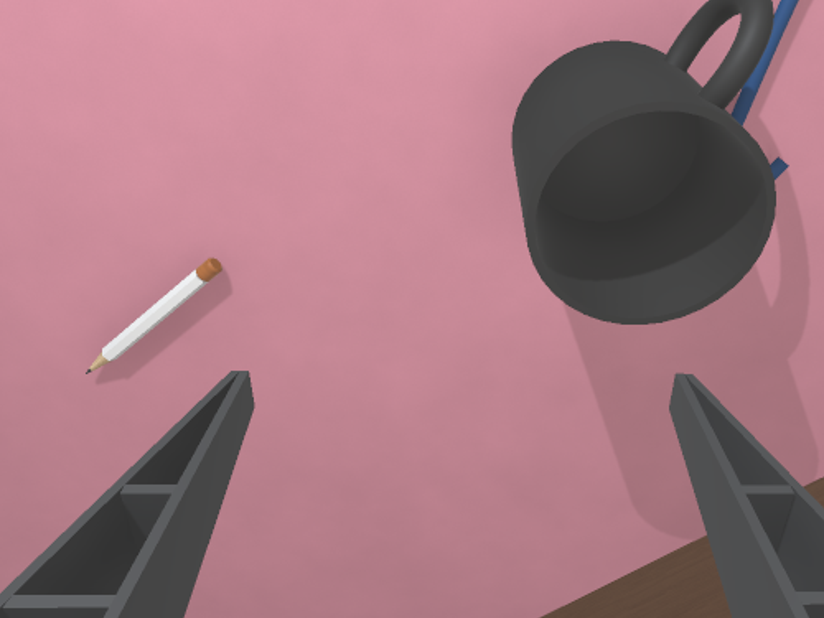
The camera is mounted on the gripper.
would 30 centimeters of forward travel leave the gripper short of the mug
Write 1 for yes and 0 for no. 0
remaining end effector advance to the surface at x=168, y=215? approximately 18.9 centimeters
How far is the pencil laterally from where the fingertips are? left: 14.5 centimeters
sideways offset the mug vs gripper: right: 7.8 centimeters
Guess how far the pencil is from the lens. approximately 32.8 centimeters
